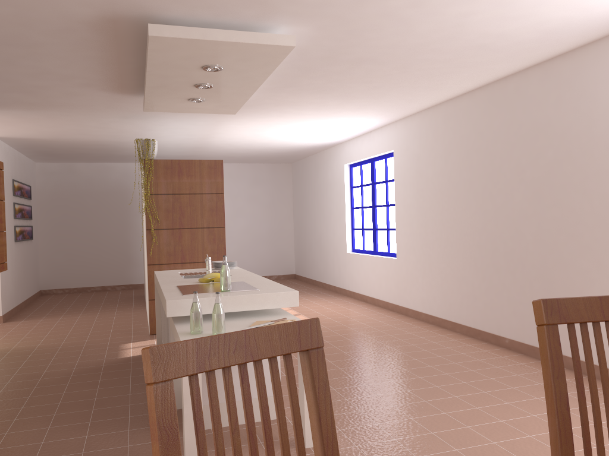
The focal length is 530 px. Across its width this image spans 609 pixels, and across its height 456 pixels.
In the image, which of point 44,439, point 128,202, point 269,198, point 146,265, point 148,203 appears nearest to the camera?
point 44,439

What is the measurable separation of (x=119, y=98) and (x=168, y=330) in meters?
2.43

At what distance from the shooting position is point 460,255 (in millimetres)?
5576

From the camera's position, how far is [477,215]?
526 cm

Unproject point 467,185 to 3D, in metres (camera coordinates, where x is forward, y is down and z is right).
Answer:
(5.41, -0.44, 1.67)

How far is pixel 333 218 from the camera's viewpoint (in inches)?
358

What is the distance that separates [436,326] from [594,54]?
3.24m

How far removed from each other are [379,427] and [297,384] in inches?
39.9

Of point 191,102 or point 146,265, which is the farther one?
point 146,265

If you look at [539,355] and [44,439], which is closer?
[44,439]

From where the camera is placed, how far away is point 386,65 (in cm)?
432

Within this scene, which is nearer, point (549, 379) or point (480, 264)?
point (549, 379)

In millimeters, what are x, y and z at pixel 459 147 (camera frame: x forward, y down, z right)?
(5521, -844, 1622)

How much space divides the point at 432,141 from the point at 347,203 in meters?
2.73

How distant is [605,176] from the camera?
3.82 metres

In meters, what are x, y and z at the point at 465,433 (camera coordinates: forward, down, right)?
(3.01, 1.18, 0.92)

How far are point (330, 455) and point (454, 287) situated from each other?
5003 millimetres

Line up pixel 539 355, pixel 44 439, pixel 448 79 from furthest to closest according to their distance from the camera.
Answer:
pixel 448 79 → pixel 539 355 → pixel 44 439

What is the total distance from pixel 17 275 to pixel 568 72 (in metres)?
7.80

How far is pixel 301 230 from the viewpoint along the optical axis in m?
10.9

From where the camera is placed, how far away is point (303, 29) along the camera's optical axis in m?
3.45

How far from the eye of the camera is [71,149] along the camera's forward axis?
8424 millimetres

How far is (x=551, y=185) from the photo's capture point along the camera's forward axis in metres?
4.32
